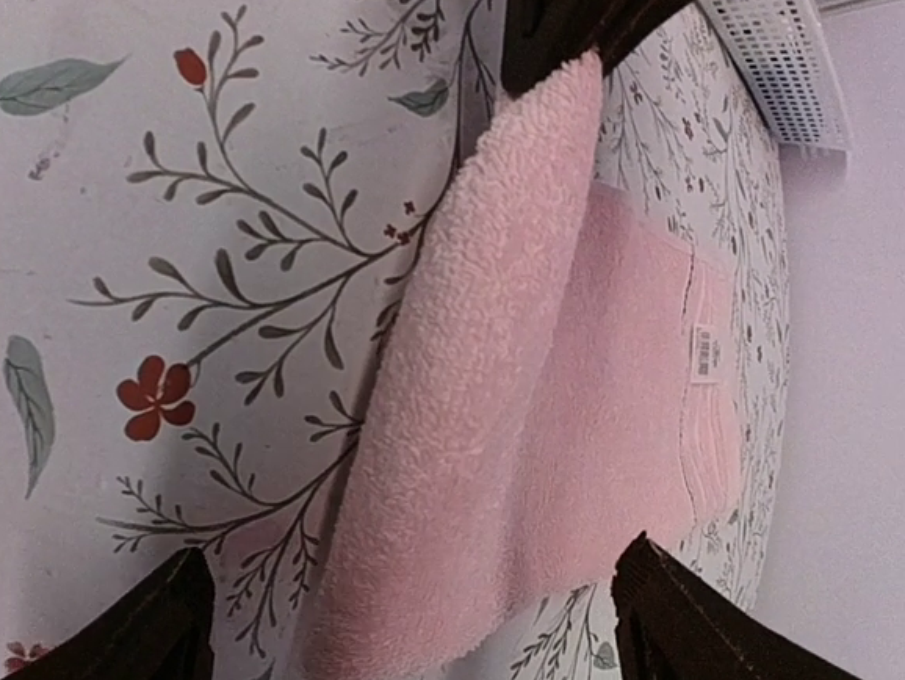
The sideways direction that takes the gripper toward the pink towel at [542, 430] is right.
The horizontal direction the pink towel at [542, 430] must move in the image to reach the white tag is right.
toward the white tag, the camera-relative depth direction for the pink towel at [542, 430]: farther
